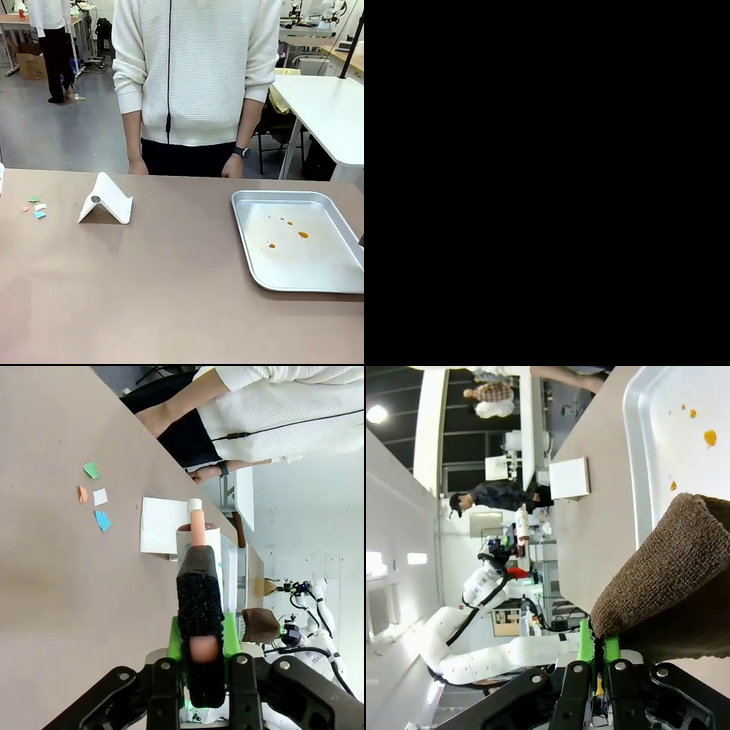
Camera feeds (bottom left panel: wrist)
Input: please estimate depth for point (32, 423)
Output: 26.1 centimeters.
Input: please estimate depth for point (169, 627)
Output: 57.8 centimeters.
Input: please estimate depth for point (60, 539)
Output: 30.9 centimeters.
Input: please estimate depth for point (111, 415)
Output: 39.8 centimeters.
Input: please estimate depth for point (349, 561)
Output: 366.1 centimeters.
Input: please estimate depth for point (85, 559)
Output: 35.0 centimeters.
